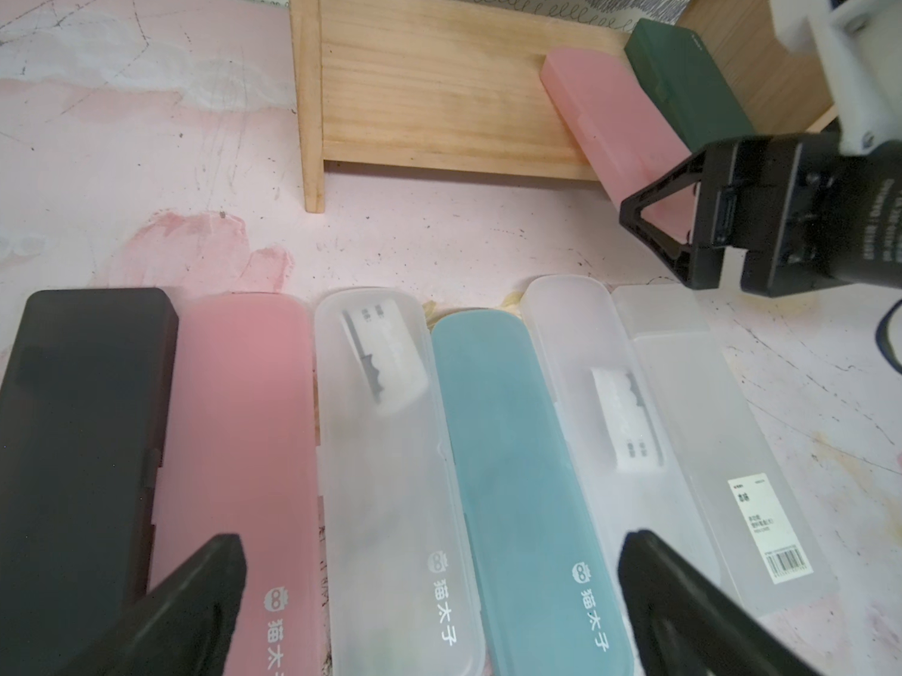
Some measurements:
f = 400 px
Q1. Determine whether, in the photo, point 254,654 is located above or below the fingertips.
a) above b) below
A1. b

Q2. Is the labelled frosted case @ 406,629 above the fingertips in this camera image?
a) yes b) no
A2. b

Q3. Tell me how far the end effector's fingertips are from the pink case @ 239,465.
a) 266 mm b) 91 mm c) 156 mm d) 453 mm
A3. c

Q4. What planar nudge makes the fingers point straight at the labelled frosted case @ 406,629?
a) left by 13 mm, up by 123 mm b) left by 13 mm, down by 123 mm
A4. b

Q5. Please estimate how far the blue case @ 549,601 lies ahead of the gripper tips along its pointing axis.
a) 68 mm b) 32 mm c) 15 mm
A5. a

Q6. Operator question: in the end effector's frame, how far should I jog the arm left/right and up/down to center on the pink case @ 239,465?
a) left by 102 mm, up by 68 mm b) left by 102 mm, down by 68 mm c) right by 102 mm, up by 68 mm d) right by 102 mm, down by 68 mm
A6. b

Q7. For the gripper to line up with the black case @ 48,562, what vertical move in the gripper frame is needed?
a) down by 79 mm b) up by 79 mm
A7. a

